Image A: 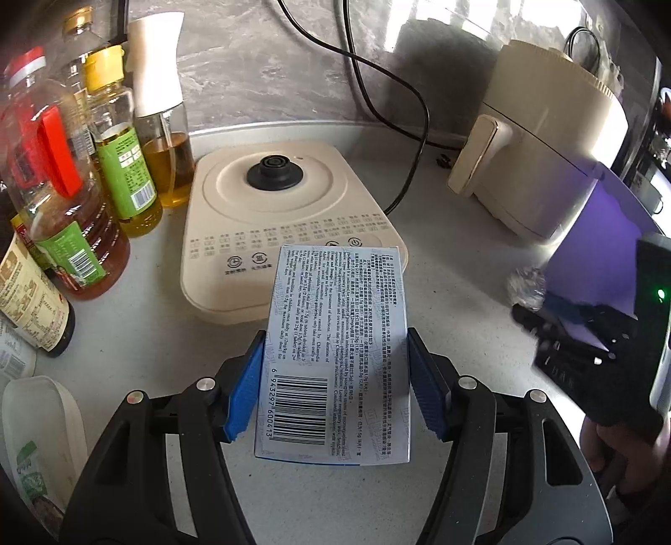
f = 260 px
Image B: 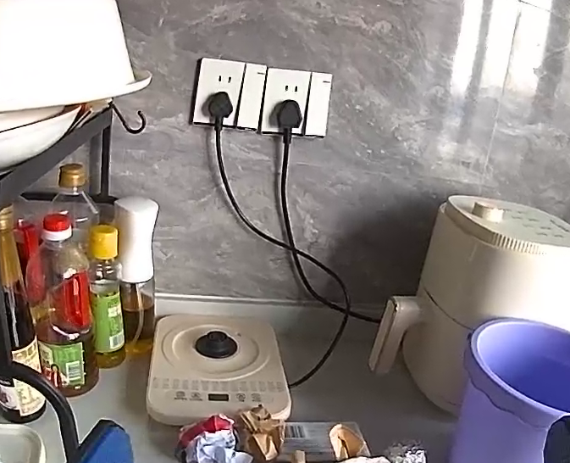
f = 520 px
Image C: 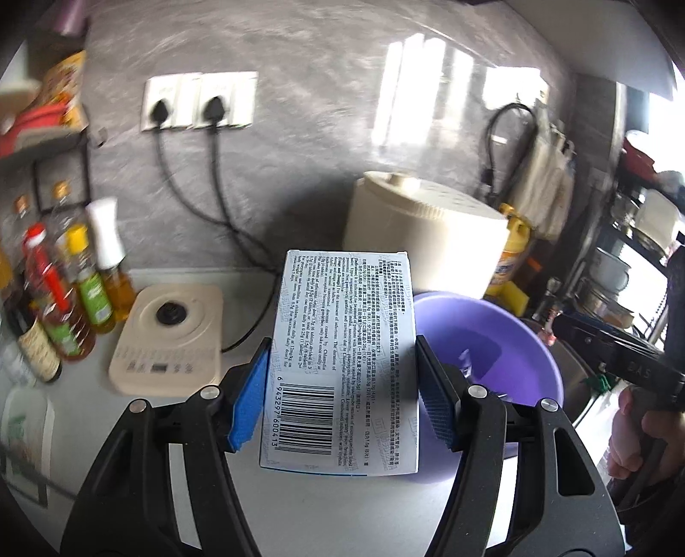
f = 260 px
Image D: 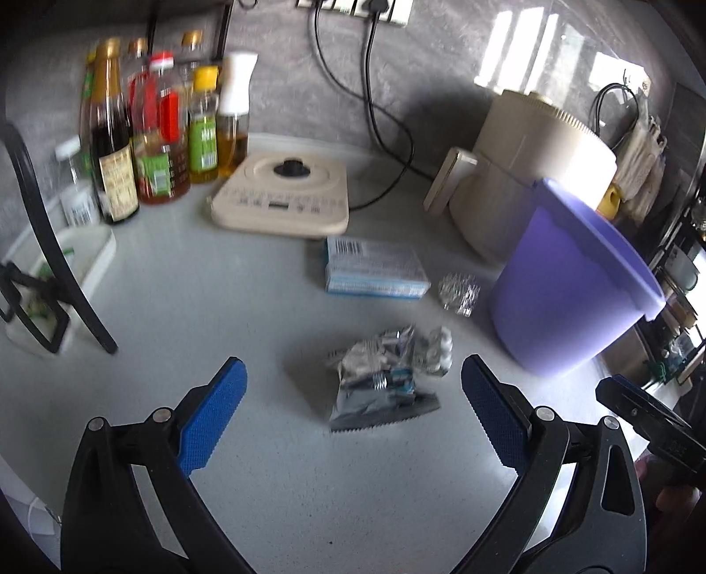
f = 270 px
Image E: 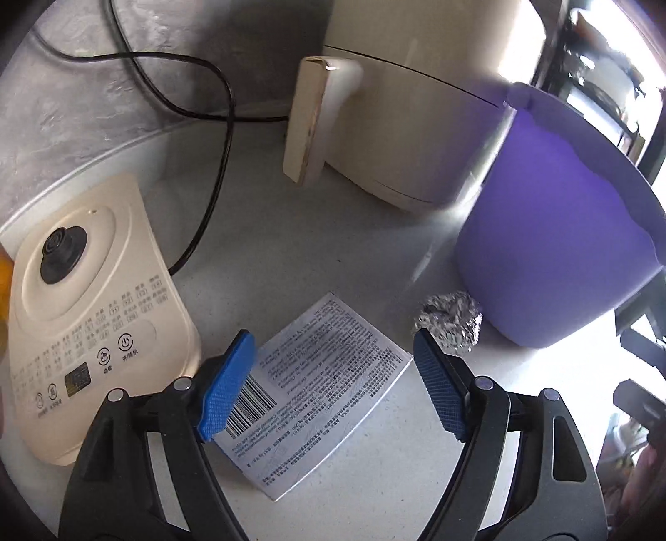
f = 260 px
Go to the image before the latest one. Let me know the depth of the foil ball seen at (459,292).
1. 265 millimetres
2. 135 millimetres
1
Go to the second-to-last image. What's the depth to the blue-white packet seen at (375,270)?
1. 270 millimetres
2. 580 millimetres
1
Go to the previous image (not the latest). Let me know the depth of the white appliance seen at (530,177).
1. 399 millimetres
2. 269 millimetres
2
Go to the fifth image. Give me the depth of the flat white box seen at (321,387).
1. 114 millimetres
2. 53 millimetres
1
